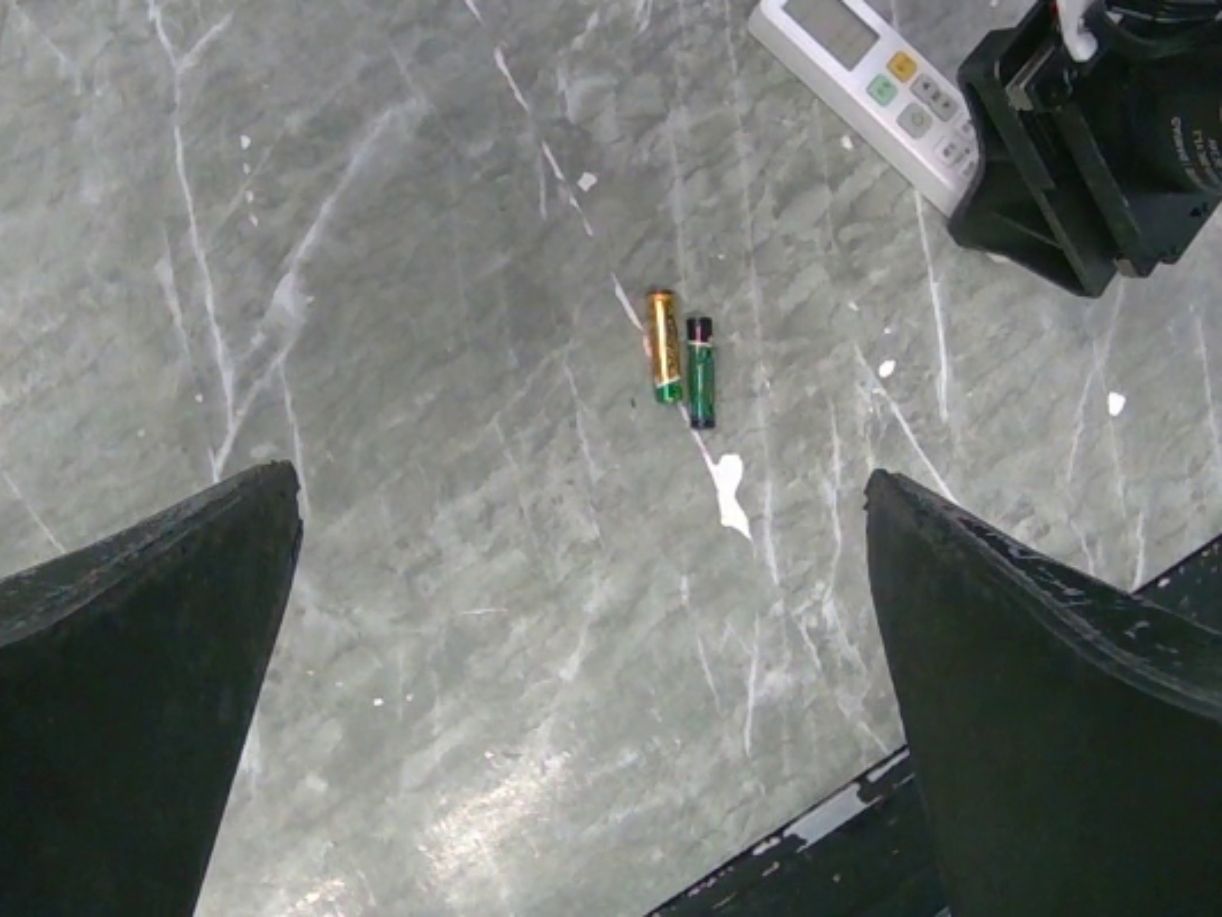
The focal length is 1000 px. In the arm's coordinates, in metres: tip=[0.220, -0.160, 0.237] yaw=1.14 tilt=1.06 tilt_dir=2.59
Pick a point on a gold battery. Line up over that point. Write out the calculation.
Gold battery: pixel (664, 320)
Where the gripper would land: (476, 511)
Error right in the picture ≈ 0.069 m
Error up in the picture ≈ 0.072 m
Picture right, in the arm's axes = (cos(yaw), sin(yaw)) = (cos(1.14), sin(1.14)) = (0.418, 0.909)
Picture up, in the arm's axes = (-sin(yaw), cos(yaw)) = (-0.909, 0.418)
Move = error right × picture right + error up × picture up = 0.069 × (0.418, 0.909) + 0.072 × (-0.909, 0.418) = (-0.037, 0.093) m
Goal = tip + move = (0.220, -0.160) + (-0.037, 0.093) = (0.183, -0.067) m
Length of the move = √((-0.037)² + 0.093²) = 0.100 m
Already lined up (within 0.02 m)? 0.100 ≥ 0.02, so no
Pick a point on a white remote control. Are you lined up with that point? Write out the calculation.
White remote control: pixel (825, 33)
Where the gripper would land: (476, 511)
Error right in the picture ≈ 0.131 m
Error up in the picture ≈ 0.190 m
Picture right, in the arm's axes = (cos(yaw), sin(yaw)) = (cos(1.14), sin(1.14)) = (0.418, 0.909)
Picture up, in the arm's axes = (-sin(yaw), cos(yaw)) = (-0.909, 0.418)
Move = error right × picture right + error up × picture up = 0.131 × (0.418, 0.909) + 0.190 × (-0.909, 0.418) = (-0.118, 0.198) m
Goal = tip + move = (0.220, -0.160) + (-0.118, 0.198) = (0.102, 0.038) m
Length of the move = √((-0.118)² + 0.198²) = 0.230 m
Lined up (within 0.02 m)? 0.230 ≥ 0.02, so no
